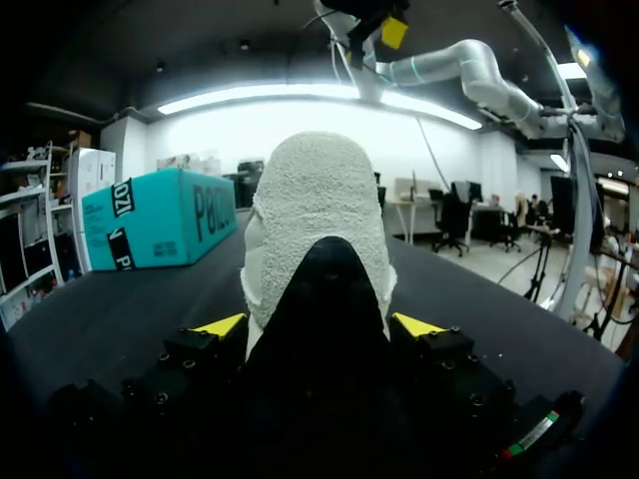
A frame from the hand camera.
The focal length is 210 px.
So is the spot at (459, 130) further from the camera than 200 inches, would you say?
no

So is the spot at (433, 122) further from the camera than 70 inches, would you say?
yes

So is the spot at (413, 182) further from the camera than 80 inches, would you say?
yes

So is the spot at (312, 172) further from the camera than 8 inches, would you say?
no

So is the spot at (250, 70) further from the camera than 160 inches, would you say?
no

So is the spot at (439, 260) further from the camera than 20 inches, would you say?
no

